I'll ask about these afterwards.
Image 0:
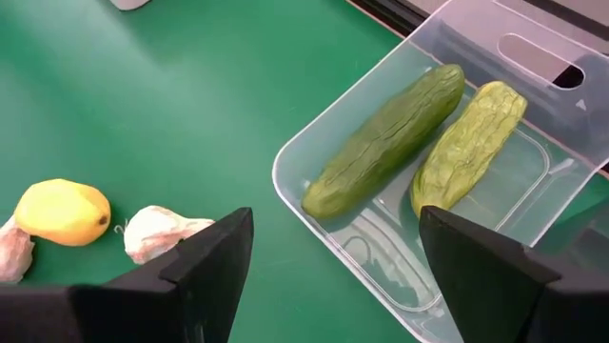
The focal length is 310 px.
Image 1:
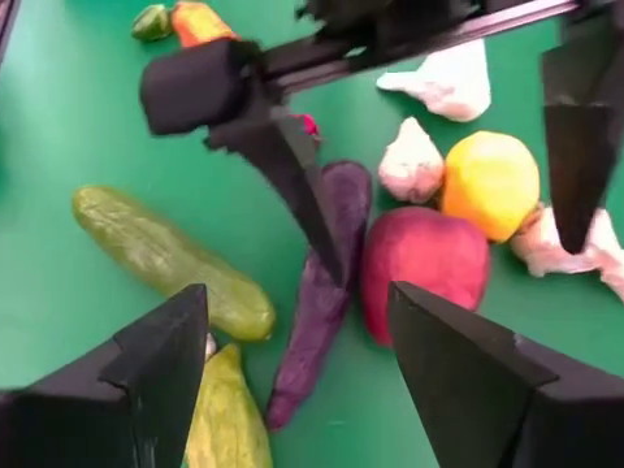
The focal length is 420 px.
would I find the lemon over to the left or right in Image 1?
Right.
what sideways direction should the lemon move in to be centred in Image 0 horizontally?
Right.
